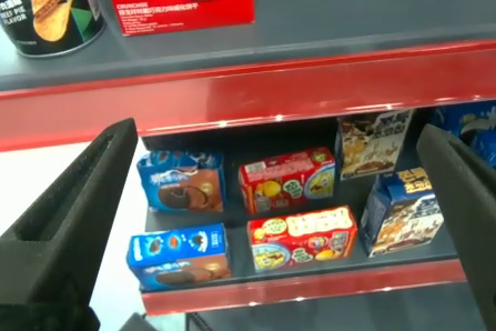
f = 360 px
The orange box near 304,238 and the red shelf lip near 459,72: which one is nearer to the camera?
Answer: The red shelf lip.
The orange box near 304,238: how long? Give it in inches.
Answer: 5.6 inches.
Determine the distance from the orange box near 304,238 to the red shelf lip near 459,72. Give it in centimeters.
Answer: 30.5 centimeters.
